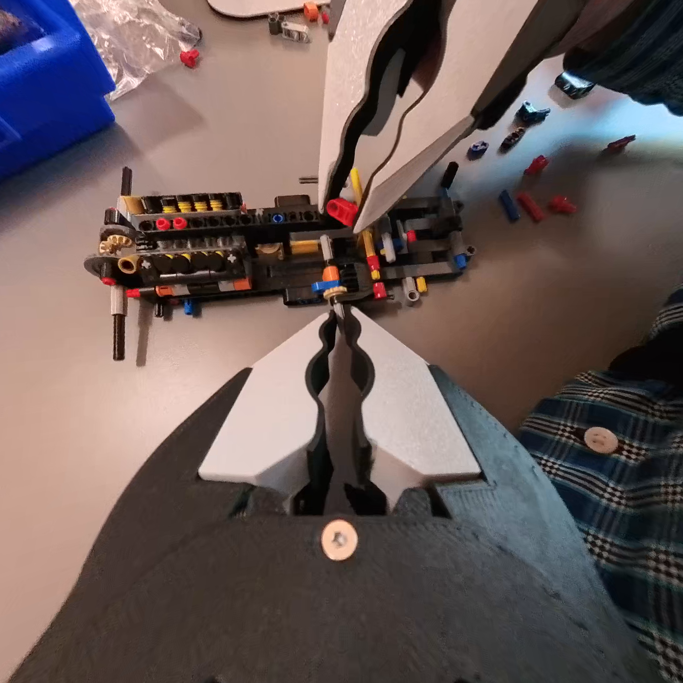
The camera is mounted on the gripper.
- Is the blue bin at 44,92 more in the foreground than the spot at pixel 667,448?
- no
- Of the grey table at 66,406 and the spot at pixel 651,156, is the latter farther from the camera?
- yes
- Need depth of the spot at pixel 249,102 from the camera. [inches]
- I'd say 8.6 inches.
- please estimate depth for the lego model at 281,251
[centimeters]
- The camera is 16.6 centimeters from the lego model at 281,251.
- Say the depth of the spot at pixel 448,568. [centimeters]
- 4.6 centimeters from the camera.
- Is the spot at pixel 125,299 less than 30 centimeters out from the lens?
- yes
